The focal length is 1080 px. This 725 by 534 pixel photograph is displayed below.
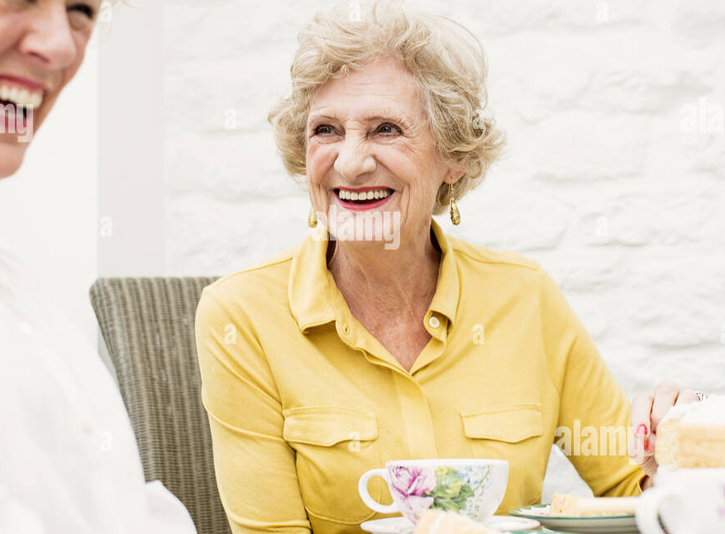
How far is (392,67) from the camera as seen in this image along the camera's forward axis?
1.81 metres

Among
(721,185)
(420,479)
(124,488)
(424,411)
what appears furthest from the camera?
(721,185)

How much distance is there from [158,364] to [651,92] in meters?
1.23

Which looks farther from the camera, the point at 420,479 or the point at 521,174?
the point at 521,174

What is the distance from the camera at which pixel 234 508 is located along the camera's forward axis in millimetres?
1536

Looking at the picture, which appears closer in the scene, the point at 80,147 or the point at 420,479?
the point at 420,479

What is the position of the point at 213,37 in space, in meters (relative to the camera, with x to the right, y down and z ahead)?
(-0.36, -0.55, 2.61)

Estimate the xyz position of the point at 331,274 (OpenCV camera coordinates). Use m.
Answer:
(-0.05, 0.01, 1.80)

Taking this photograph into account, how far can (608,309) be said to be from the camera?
2422mm

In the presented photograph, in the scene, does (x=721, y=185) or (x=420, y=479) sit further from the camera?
(x=721, y=185)

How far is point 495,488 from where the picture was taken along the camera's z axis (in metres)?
1.11

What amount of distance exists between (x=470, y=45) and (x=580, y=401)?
64 centimetres

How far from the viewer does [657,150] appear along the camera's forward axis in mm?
2395

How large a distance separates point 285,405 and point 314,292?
19cm

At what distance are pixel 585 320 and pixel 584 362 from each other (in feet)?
1.98

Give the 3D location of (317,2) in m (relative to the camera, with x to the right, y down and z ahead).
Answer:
(-0.11, -0.63, 2.57)

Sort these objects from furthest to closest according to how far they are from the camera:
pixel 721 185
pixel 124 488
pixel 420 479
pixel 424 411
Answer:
pixel 721 185
pixel 424 411
pixel 420 479
pixel 124 488

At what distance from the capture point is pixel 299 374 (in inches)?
64.5

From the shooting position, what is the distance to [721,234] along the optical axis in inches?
93.3

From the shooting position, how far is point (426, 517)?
91 centimetres

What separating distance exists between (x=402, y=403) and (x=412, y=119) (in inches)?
19.2

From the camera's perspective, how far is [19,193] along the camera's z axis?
2.36 metres

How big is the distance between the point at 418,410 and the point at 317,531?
24 cm
